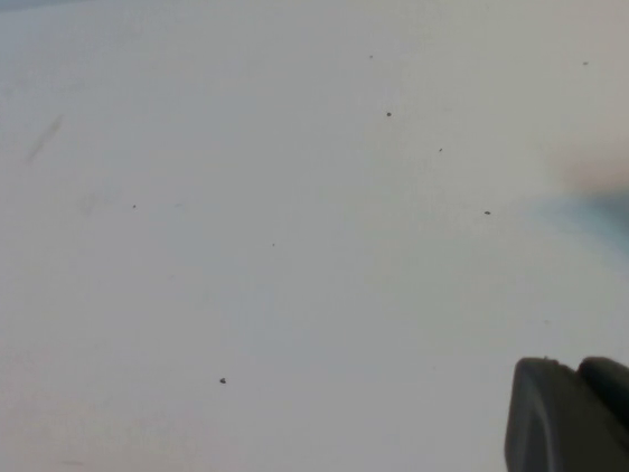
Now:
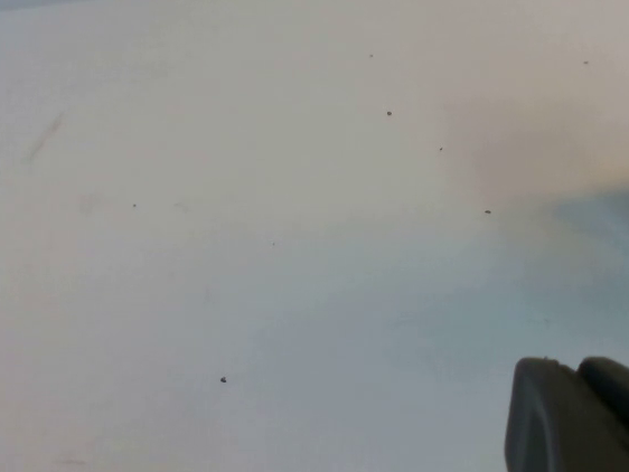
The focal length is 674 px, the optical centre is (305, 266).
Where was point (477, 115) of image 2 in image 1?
[475, 118]
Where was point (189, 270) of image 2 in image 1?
[188, 271]
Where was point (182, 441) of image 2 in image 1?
[182, 441]
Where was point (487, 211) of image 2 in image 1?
[486, 212]
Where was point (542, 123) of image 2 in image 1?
[540, 126]
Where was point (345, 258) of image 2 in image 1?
[344, 260]
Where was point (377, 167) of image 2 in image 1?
[376, 169]
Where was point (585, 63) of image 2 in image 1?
[583, 66]
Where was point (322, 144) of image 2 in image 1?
[321, 146]
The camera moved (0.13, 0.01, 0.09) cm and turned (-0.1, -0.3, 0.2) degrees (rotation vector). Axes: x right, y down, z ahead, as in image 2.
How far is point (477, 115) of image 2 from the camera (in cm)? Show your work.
In image 1: (475, 118)
Lens distortion: small
Without the rotation = (475, 118) rotated by (0.1, 0.3, -0.2) degrees = (478, 116)
Disparity in x = 478 - 477 = 1 px, too small to triangulate
Depth by eye ~ 41.1 cm
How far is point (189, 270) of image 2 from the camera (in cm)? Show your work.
In image 1: (188, 271)
Lens distortion: small
Without the rotation = (188, 271) rotated by (0.1, 0.3, -0.2) degrees = (192, 270)
Disparity in x = 192 - 189 = 3 px, too small to triangulate
Depth by eye ~ 35.4 cm
